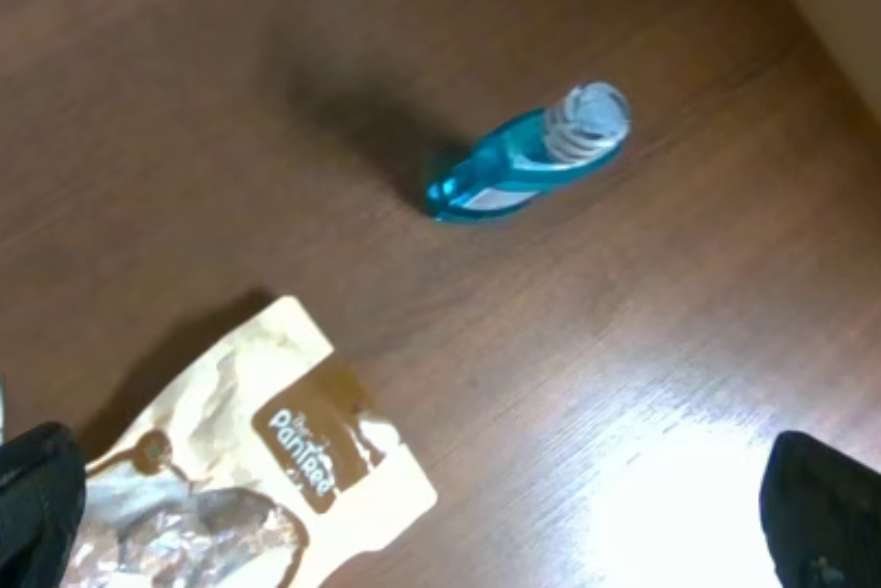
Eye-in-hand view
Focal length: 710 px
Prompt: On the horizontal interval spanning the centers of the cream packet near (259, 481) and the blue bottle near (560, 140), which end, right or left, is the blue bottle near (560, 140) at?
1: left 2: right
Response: 2

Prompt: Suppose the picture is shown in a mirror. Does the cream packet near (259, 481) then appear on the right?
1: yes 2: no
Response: 1

